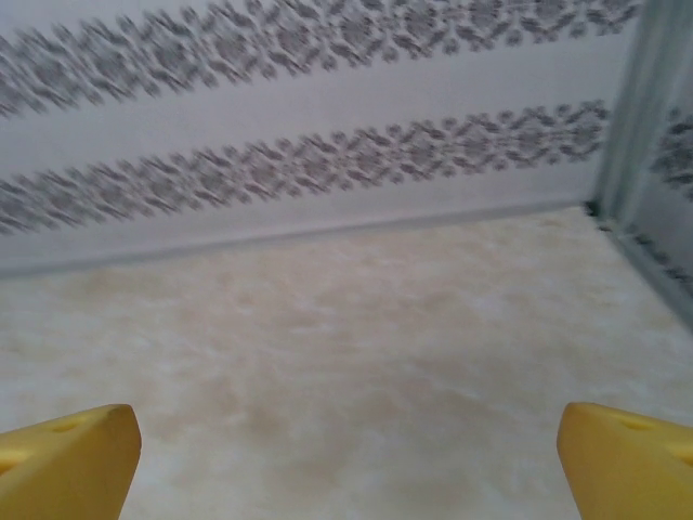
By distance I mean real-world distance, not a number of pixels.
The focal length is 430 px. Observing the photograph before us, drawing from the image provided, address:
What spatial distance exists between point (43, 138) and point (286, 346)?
1.134 feet

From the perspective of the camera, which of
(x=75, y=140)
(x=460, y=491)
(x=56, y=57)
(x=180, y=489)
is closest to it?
(x=460, y=491)

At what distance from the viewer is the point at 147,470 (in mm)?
298

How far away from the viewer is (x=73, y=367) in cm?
38.1

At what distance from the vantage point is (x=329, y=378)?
1.115 ft

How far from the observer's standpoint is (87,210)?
50.0cm

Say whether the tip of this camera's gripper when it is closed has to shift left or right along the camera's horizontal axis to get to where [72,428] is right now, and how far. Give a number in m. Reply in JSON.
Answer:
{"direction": "left", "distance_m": 0.052}

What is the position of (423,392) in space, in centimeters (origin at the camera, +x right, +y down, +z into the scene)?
(5.8, 9.6, 32.0)

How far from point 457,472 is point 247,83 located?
1.274 feet

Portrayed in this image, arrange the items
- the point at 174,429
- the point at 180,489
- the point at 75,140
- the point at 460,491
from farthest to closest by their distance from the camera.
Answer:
the point at 75,140, the point at 174,429, the point at 180,489, the point at 460,491

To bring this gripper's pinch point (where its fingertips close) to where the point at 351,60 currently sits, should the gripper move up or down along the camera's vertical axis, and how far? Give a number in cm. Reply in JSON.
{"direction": "up", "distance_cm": 23.5}

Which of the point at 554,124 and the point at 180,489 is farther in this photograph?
the point at 554,124

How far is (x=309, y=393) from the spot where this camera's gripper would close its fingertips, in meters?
0.25

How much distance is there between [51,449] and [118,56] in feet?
1.44

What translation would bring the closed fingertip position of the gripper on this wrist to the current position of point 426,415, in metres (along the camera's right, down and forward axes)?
(0.057, 0.073, 0.213)

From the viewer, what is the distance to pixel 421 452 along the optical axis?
0.28 m

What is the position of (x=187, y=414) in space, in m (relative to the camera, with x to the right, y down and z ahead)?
(-0.124, 0.116, 0.329)

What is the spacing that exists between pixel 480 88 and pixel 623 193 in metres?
0.21

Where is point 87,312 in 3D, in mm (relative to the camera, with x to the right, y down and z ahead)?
(-269, 50, 438)

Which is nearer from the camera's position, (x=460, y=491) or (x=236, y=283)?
(x=460, y=491)

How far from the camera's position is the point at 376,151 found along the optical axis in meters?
0.47

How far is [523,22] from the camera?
0.40 meters

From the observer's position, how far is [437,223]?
0.50 metres

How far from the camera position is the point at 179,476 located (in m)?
0.29

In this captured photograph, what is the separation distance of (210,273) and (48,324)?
0.17m

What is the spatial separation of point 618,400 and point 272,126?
1.294 feet
